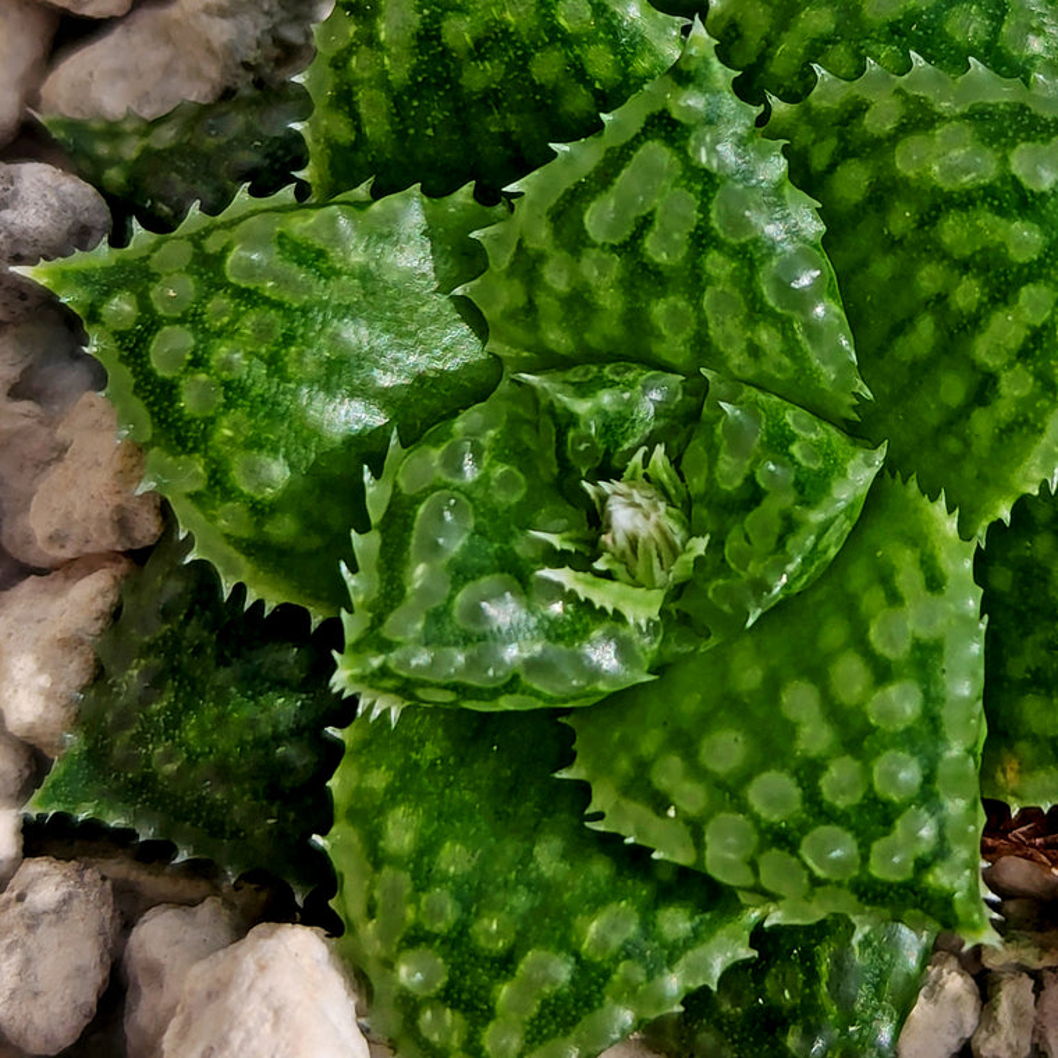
1. Ignore everything else; how wide is the small rock at (267, 1001)? Tell me briefly.
The small rock at (267, 1001): about 1.0 centimeters.
